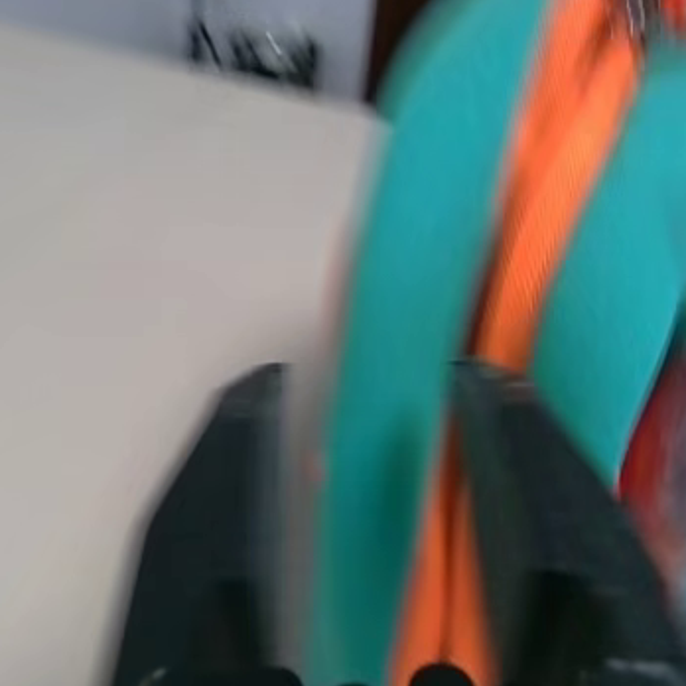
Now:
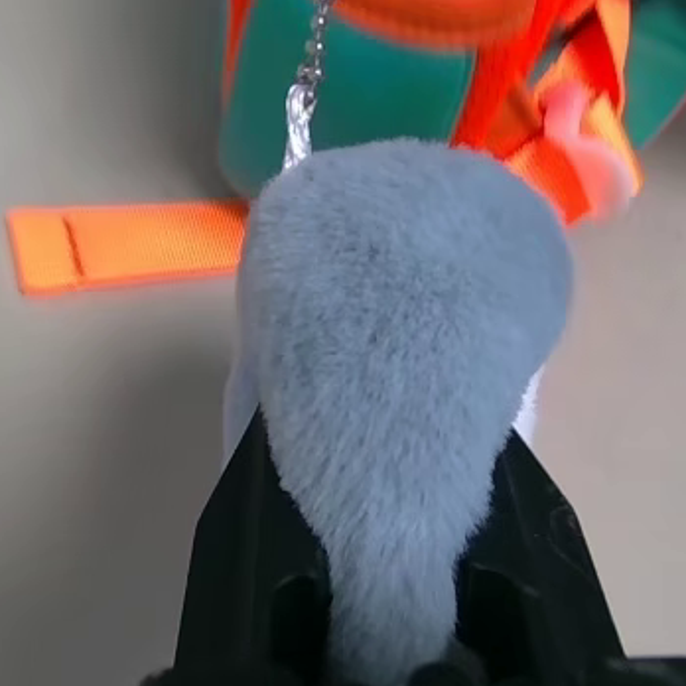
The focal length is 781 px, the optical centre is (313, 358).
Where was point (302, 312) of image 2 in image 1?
moved
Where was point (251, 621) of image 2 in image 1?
on the gripper
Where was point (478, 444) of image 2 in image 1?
moved
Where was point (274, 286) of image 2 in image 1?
moved
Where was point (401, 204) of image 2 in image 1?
out of view
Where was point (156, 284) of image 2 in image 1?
out of view
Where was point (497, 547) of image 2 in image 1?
on the gripper
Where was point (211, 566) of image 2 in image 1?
on the gripper
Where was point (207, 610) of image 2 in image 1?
on the gripper
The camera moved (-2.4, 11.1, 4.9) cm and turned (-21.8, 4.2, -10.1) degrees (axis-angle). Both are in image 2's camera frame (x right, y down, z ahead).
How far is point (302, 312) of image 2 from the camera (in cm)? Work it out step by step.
In image 1: it moved, so can't triangulate
Depth by eye ≈ 9.4 cm
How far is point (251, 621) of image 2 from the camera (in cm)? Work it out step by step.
In image 1: it moves with the camera, so can't triangulate
Depth by eye ≈ 7.2 cm
